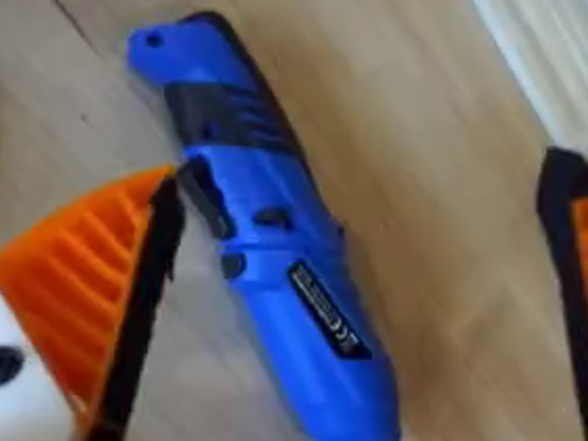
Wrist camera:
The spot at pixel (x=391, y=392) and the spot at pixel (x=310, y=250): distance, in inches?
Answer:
Around 2.7 inches
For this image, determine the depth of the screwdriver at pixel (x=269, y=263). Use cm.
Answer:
Around 30.4 centimeters
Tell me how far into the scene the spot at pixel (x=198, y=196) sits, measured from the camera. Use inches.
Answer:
Around 12.2 inches
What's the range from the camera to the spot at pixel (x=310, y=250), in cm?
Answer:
Around 30.9 centimeters
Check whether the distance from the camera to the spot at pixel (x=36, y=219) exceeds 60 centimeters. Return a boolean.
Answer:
False
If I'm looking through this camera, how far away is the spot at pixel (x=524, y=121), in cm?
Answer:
Around 41.7 centimeters
